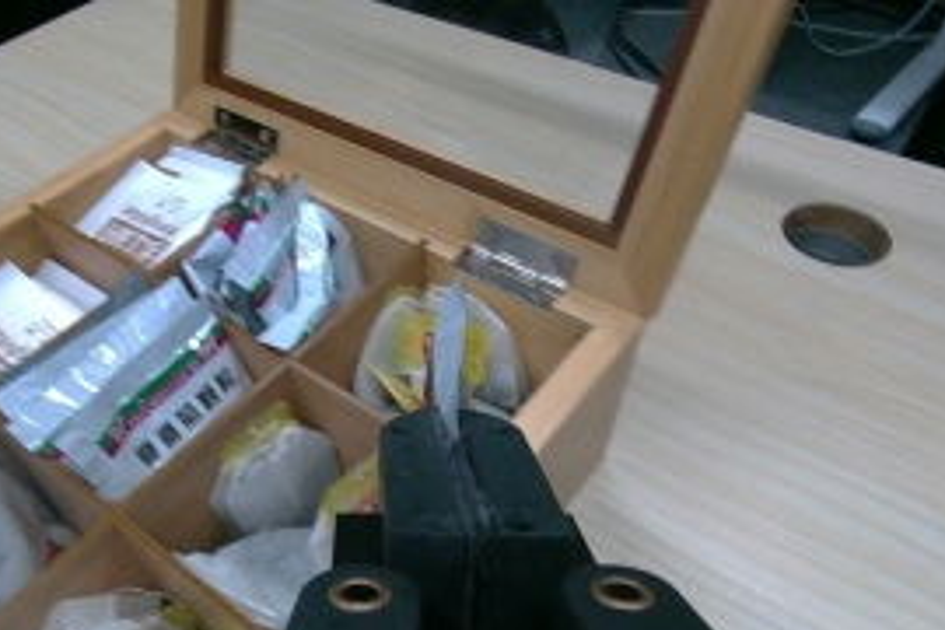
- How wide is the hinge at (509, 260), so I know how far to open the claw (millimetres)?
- 19 millimetres
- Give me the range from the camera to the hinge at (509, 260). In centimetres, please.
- 25.9 centimetres
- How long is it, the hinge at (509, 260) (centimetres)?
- 3.6 centimetres
